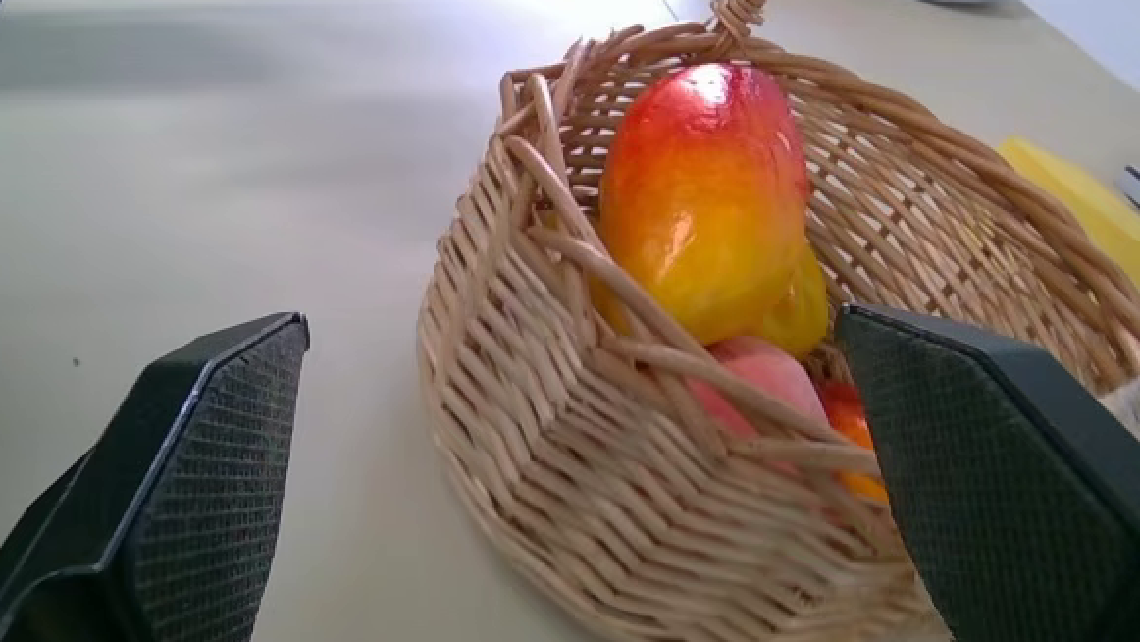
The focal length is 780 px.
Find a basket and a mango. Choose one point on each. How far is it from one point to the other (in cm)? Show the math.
Basket: pixel (672, 519), depth ~ 17.2 cm
Mango: pixel (709, 195), depth ~ 20.3 cm
Difference across the image ~ 7.8 cm
Depth difference = 20.3 - 17.2 = 3.1 cm
Straight-line distance = sqrt(difference across the image**2 + depth difference**2) = sqrt(7.8**2 + 3.1**2) = 8.4 cm
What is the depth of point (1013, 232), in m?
0.261
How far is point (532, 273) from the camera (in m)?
0.184
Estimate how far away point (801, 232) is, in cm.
21.4
